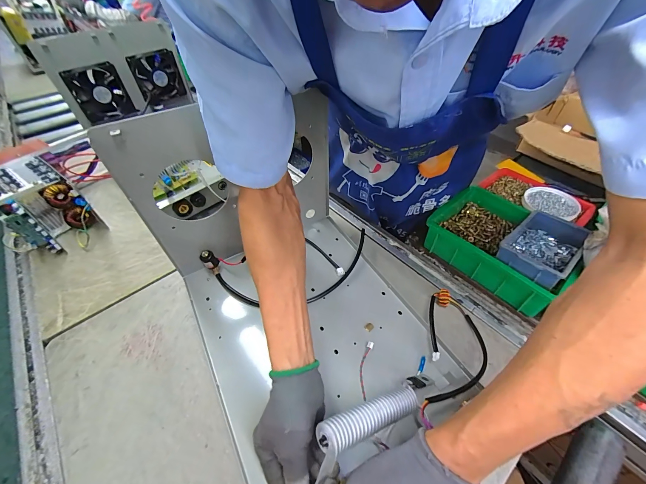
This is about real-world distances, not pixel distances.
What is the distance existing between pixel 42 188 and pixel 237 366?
0.578 metres

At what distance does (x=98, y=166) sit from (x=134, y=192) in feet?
1.802

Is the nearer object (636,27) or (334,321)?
(636,27)

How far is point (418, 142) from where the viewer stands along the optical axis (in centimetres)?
31.4

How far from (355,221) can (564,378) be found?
49.8cm

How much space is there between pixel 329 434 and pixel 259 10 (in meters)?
0.374

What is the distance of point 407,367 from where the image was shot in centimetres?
42.0

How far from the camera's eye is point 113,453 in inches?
14.79

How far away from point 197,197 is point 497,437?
646mm

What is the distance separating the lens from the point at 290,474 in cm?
29.0

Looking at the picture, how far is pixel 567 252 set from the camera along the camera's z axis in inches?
19.65

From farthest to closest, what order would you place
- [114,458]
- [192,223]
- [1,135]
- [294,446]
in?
[1,135] > [192,223] > [114,458] > [294,446]

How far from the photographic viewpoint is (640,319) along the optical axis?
0.189 metres

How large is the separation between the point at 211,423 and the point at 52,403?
0.247 meters

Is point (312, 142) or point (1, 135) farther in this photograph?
point (1, 135)

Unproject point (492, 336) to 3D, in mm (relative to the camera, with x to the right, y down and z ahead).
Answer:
(285, 158, 473)

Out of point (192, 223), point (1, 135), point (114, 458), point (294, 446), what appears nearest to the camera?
point (294, 446)

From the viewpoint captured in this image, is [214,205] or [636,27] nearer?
[636,27]

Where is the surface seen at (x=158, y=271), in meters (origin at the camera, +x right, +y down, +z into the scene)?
(-0.344, 0.061, 0.588)

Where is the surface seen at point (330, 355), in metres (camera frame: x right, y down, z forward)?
(0.012, 0.179, 0.444)

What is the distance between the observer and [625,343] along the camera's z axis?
191 millimetres

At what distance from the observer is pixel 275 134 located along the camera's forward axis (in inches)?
12.28

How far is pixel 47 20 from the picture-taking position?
4.348 ft
